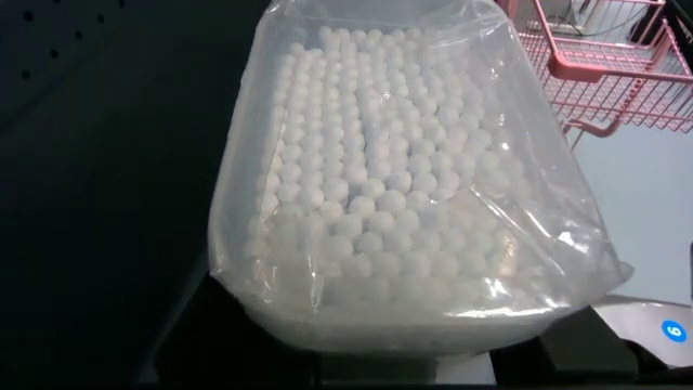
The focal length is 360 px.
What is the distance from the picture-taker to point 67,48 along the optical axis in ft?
0.824

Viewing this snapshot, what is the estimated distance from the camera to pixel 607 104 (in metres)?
0.655

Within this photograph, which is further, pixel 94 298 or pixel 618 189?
pixel 618 189

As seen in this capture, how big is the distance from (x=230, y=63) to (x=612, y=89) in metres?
0.662

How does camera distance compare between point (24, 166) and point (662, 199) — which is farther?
point (662, 199)

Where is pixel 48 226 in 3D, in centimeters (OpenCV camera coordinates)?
(-14.5, 1.3, 17.3)

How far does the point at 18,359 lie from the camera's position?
141 millimetres

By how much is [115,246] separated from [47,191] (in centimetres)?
5.4

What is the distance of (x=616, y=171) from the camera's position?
1257mm

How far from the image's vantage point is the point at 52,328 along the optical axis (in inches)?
5.84

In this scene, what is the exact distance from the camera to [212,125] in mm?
220

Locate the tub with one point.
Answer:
(390, 184)

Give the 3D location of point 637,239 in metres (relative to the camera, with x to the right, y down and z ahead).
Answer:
(0.893, 0.119, 1.097)

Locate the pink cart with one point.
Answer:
(606,54)

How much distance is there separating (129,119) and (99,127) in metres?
0.017

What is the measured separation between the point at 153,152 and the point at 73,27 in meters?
0.142

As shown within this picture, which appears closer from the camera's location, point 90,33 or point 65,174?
point 65,174

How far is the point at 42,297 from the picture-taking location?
155 millimetres

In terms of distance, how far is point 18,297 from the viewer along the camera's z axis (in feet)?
0.506
